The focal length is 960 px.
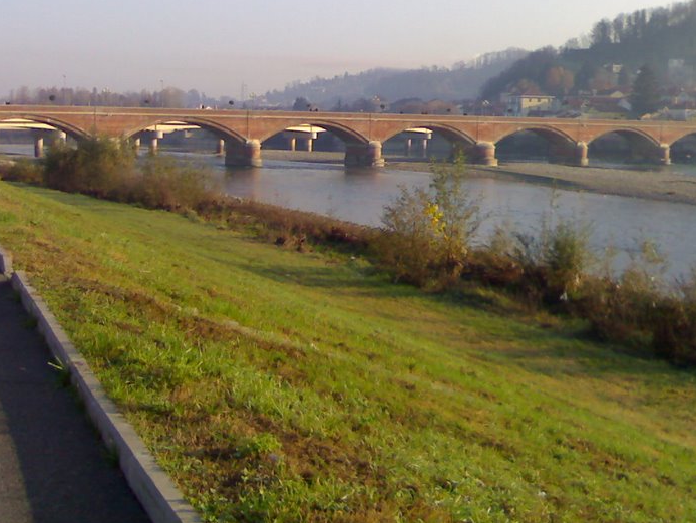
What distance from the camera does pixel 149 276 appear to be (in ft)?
35.4

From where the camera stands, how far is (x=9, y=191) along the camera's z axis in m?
23.3

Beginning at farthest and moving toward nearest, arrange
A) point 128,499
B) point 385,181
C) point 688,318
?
point 385,181 > point 688,318 > point 128,499

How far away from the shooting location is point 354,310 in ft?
49.0

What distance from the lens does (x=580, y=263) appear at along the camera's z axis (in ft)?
53.8

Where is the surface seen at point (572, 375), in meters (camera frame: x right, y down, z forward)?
(2.92, 1.49, 12.38)

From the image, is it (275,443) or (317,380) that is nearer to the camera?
(275,443)

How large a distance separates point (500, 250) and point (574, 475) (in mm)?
11732

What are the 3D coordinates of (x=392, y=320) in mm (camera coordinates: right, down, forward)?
(690, 912, 14764)

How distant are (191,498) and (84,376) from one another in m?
1.82

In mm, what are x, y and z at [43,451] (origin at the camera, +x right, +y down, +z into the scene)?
(-1470, 915, 4698)

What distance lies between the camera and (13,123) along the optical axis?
50.9 m

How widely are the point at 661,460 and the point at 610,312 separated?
270 inches

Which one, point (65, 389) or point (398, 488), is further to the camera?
point (65, 389)

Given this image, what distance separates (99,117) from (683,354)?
43.2 metres

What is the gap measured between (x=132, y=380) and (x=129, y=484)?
49.5 inches

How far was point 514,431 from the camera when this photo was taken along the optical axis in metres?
7.81

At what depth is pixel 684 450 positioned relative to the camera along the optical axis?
909cm

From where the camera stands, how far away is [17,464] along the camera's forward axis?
453 centimetres

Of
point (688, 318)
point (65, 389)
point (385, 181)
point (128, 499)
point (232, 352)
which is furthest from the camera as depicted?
point (385, 181)

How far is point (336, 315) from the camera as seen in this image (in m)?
12.9

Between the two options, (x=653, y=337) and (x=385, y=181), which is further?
(x=385, y=181)

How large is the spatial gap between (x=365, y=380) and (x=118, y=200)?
976 inches
